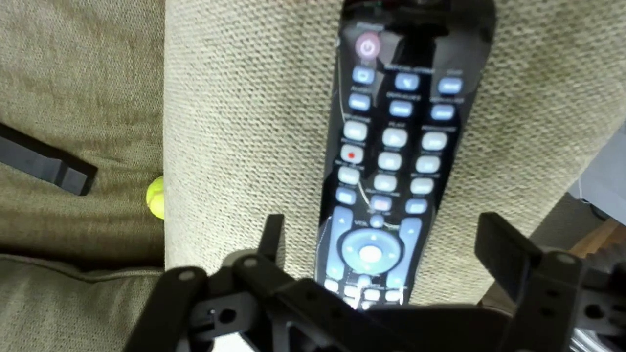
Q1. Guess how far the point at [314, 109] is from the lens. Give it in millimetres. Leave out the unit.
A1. 161

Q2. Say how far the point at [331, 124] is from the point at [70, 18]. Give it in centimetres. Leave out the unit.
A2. 39.8

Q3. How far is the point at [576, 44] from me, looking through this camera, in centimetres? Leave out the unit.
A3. 14.0

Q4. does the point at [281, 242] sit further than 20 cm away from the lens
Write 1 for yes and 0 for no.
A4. 0

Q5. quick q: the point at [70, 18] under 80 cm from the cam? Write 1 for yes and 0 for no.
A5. 1

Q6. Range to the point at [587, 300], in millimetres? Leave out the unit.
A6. 110

